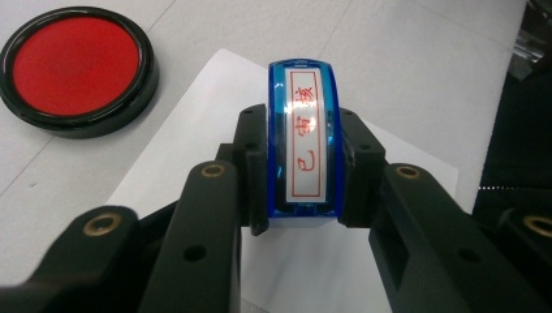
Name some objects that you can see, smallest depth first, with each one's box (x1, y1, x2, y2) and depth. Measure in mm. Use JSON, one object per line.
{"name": "white paper sheet", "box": [108, 50, 458, 313], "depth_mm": 127}
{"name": "red ink pad", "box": [0, 7, 159, 137], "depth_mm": 133}

